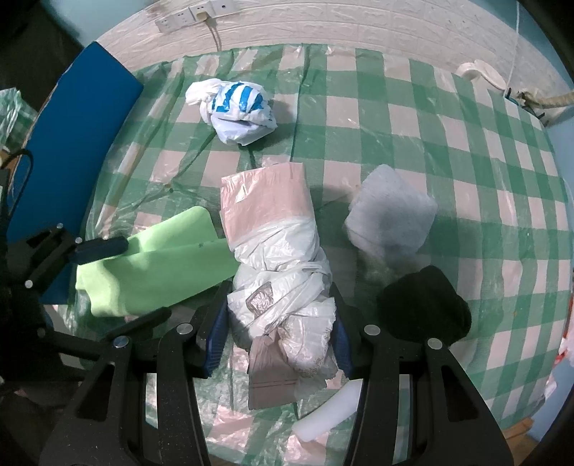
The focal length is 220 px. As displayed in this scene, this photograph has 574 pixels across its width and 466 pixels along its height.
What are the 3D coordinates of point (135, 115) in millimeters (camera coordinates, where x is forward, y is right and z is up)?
(197, -170, 138)

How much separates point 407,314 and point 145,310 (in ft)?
0.633

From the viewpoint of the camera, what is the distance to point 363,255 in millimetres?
149

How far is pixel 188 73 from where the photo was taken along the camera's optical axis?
0.643 ft

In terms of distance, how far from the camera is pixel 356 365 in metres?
0.061

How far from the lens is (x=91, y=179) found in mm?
188

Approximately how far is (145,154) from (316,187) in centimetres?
17.2

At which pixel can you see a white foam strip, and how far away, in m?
(323, 412), 0.108 m

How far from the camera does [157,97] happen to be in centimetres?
19.8

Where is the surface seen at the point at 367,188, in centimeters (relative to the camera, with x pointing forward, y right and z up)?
(11.7, 5.1, 2.5)

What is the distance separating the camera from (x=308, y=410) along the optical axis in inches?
4.61

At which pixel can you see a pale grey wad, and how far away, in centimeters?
(391, 215), 11.0 centimeters

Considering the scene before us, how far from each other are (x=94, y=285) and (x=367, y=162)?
0.271 m

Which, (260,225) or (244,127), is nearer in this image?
(260,225)

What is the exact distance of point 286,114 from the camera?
178 mm

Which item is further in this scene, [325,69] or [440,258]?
[325,69]

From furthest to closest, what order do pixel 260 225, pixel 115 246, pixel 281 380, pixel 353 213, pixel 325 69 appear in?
pixel 325 69, pixel 115 246, pixel 353 213, pixel 260 225, pixel 281 380

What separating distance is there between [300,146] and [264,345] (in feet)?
0.492

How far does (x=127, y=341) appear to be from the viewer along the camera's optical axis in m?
0.062

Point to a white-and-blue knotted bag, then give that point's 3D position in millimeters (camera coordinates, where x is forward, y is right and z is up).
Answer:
[233,107], at (139, -32, 89)
